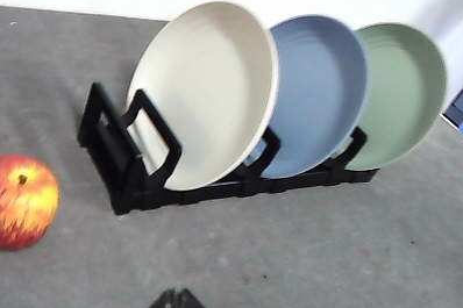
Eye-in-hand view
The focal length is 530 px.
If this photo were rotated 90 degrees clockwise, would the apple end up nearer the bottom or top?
Top
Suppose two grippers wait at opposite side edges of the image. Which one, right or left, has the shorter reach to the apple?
Left
